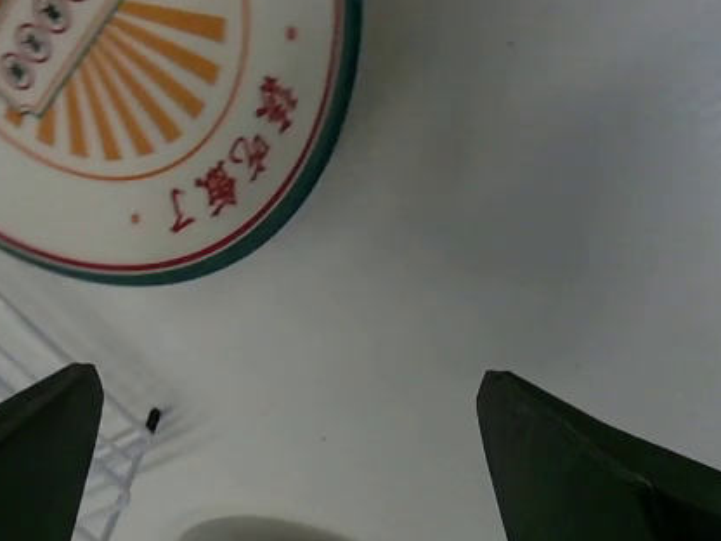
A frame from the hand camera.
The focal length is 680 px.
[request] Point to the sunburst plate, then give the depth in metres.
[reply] x=78, y=35, 0.21 m
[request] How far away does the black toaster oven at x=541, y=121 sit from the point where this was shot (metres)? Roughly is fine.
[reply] not in frame
